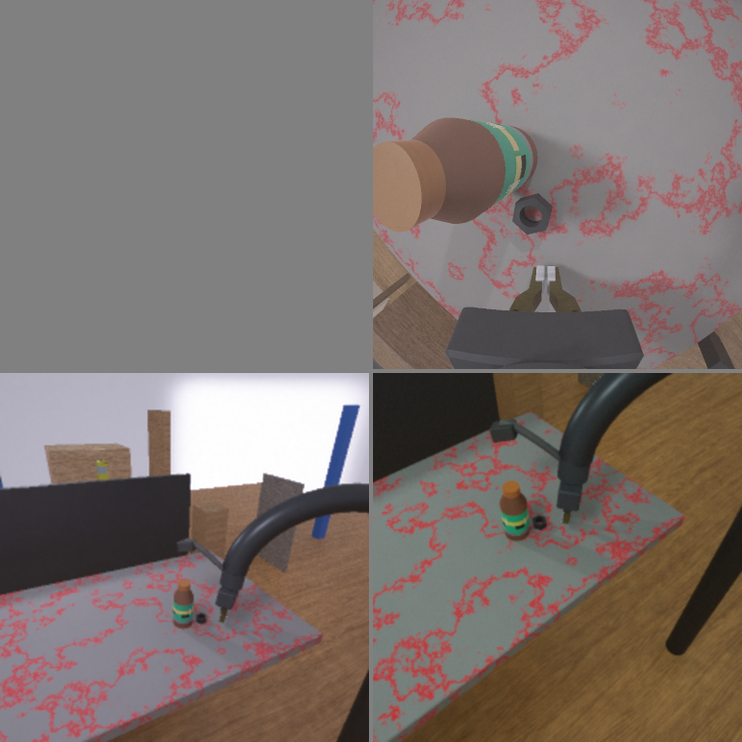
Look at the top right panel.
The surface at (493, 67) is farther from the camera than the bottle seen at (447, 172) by 3.4 inches.
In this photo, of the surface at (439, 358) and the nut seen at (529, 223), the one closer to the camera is the nut seen at (529, 223).
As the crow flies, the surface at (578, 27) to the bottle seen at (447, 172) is 5.7 inches.
